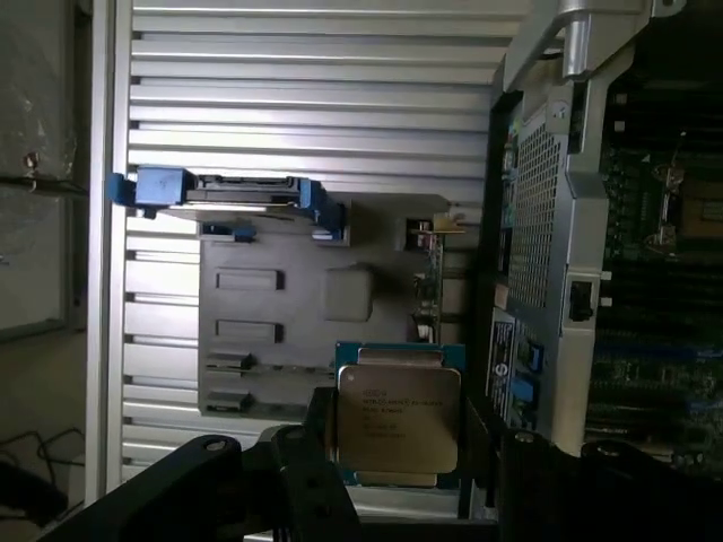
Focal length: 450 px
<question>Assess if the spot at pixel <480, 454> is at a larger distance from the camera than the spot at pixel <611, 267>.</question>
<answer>No</answer>
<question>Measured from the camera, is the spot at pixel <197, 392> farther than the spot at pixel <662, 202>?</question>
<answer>Yes</answer>
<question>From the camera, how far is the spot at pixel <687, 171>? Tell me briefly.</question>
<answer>About 34.9 cm from the camera.</answer>
